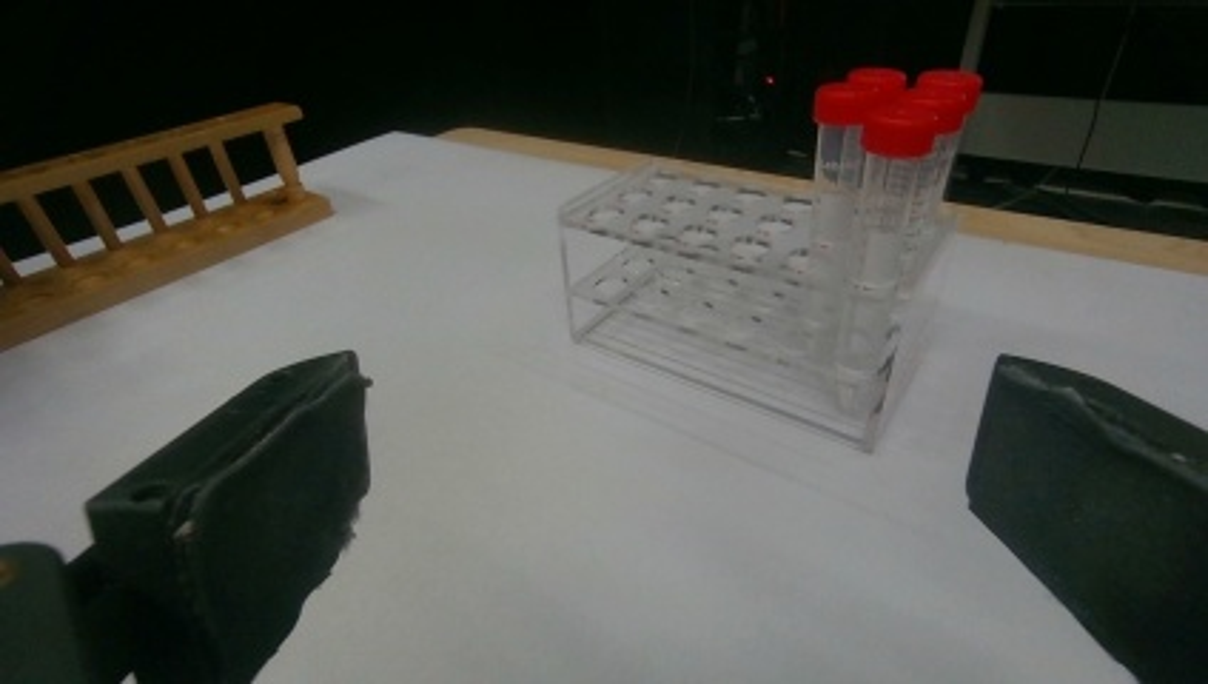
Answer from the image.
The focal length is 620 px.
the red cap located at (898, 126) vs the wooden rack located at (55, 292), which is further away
The wooden rack sits farther back.
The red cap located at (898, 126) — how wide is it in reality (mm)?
My estimate is 19 millimetres.
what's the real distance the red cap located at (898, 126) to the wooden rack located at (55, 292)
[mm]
Somewhere around 478 millimetres.
